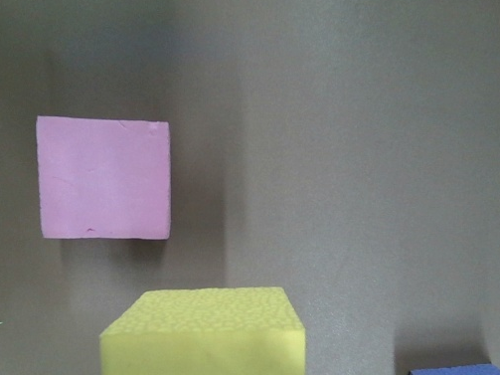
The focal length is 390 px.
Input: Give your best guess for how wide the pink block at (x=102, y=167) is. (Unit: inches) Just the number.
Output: 2.6
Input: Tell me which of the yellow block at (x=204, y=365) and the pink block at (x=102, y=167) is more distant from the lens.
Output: pink block
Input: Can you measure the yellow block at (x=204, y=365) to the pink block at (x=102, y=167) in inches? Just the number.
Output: 4.9
